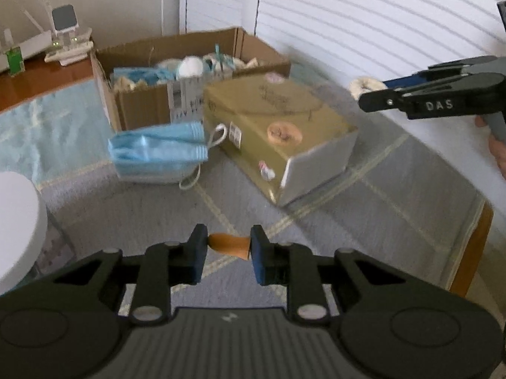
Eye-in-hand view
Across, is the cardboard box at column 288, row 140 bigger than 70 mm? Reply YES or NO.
YES

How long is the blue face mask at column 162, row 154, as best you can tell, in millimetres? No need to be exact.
Around 80 mm long.

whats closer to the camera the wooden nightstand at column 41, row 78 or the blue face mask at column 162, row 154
The blue face mask is closest.

